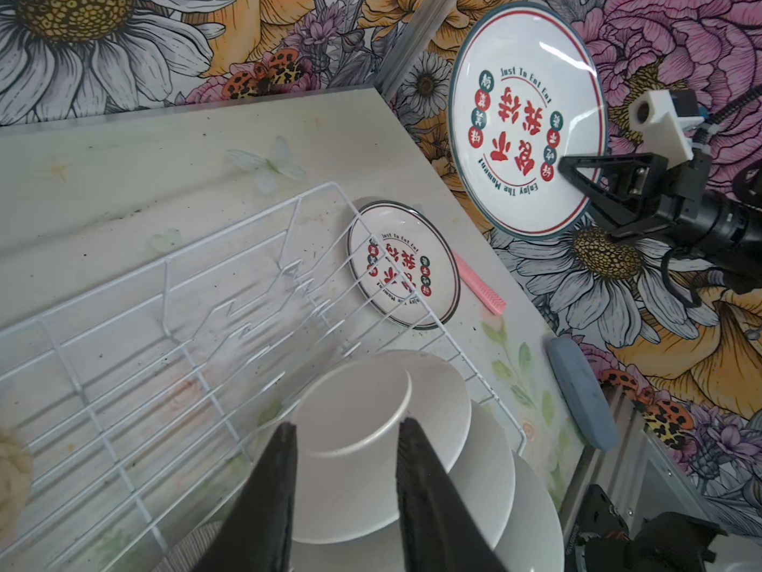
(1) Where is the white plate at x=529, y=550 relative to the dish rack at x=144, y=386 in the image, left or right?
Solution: Right
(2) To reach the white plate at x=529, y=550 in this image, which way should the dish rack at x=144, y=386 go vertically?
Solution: Down
